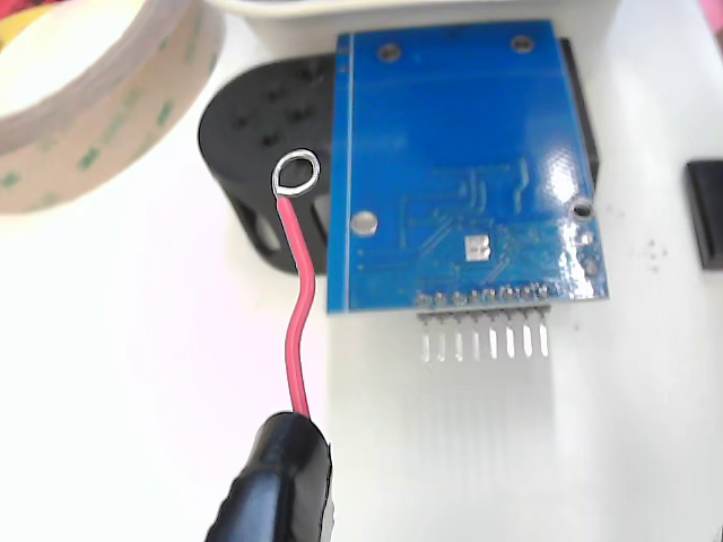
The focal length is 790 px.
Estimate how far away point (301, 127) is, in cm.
28.6
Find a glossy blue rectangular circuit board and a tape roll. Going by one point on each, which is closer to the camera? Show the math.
Glossy blue rectangular circuit board: pixel (464, 168), depth ≈ 25.8 cm
Tape roll: pixel (90, 102), depth ≈ 34.4 cm
Comparison: 25.8 < 34.4
Closer: glossy blue rectangular circuit board
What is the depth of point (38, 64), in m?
0.446
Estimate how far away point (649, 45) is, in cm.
36.4
